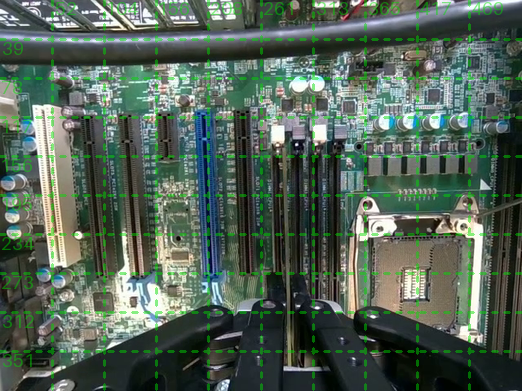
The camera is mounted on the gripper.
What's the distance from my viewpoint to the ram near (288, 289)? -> 0.141 meters
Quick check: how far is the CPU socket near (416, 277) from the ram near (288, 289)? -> 0.089 meters
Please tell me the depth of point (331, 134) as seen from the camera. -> 0.176 meters
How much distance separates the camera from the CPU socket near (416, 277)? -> 0.184 meters
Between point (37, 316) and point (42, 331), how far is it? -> 0.011 meters
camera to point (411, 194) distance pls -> 0.179 meters
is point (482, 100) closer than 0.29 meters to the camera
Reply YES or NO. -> YES
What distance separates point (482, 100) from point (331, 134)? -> 0.084 meters
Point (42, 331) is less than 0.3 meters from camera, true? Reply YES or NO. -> YES
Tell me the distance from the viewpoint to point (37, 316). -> 0.185 meters
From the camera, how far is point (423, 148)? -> 0.176 meters
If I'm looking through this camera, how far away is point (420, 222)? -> 0.181 meters
